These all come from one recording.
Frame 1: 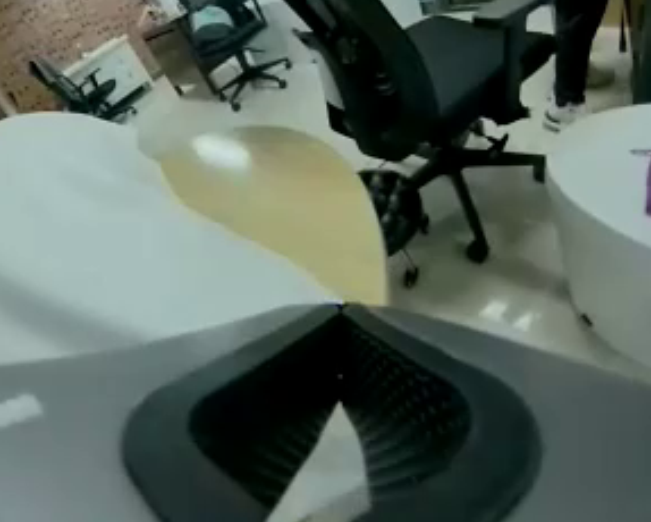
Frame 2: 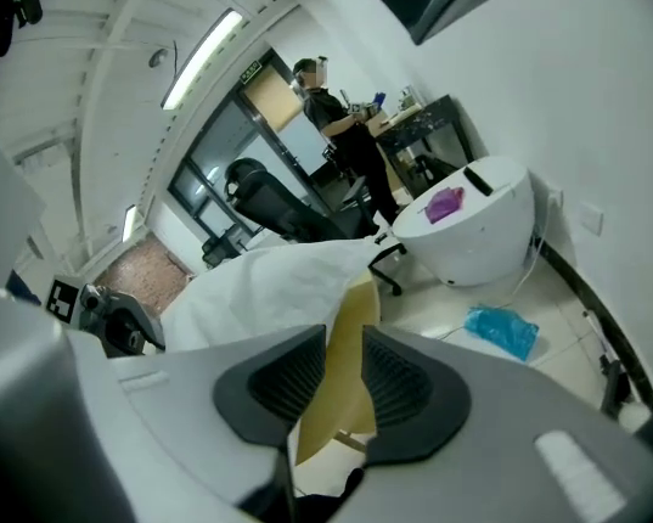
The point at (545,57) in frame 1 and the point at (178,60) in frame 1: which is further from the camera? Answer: The point at (178,60) in frame 1, it's more distant.
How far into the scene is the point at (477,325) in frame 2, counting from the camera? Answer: Roughly 639 mm.
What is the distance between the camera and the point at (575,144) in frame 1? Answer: 528 mm from the camera.
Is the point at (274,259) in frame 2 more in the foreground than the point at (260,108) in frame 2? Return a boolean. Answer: true
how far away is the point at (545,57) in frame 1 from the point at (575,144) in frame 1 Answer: That's roughly 315 mm.
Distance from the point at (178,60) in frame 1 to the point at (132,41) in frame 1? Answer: Around 1975 mm, point to point.
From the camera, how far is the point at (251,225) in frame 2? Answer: 3508 mm, roughly.
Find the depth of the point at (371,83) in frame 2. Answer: That's 1396 mm.
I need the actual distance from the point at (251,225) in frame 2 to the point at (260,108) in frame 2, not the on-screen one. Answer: ~2119 mm
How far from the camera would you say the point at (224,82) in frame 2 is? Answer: 1666 mm, roughly.
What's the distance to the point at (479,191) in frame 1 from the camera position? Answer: Estimated at 1104 mm.
